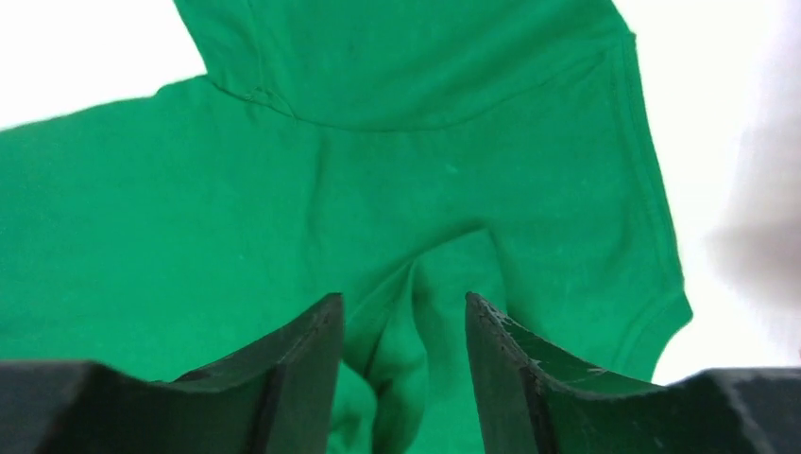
Distance, please: fingertips to the green cloth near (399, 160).
A. 0.8 inches
B. 3.4 inches
C. 1.7 inches
D. 0.4 inches
B. 3.4 inches
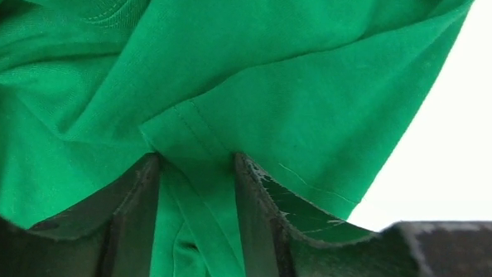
Distance, please: fingertips to the green cloth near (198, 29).
A. 5.5 inches
B. 3.5 inches
C. 1.4 inches
D. 2.2 inches
D. 2.2 inches
